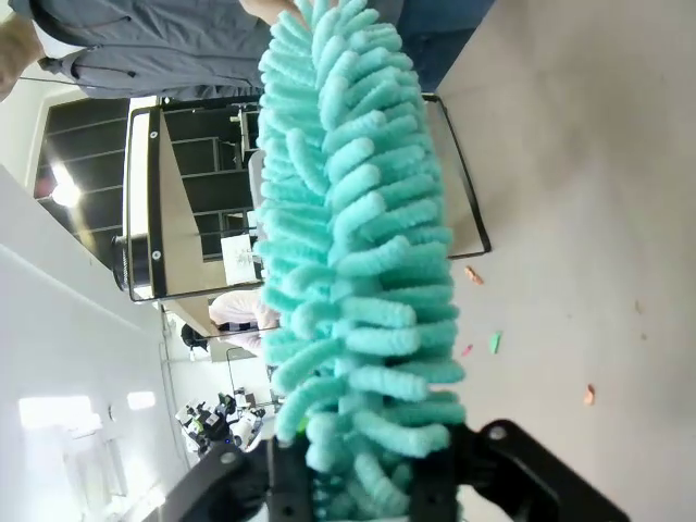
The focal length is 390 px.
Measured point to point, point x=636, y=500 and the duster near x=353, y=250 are 0.332 m apart.
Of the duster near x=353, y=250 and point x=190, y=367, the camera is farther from point x=190, y=367.
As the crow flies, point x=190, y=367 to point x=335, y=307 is 6.166 m.
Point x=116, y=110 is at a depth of 5.509 m.
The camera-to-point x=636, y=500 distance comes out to 0.221 m.
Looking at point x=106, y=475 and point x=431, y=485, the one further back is point x=106, y=475.
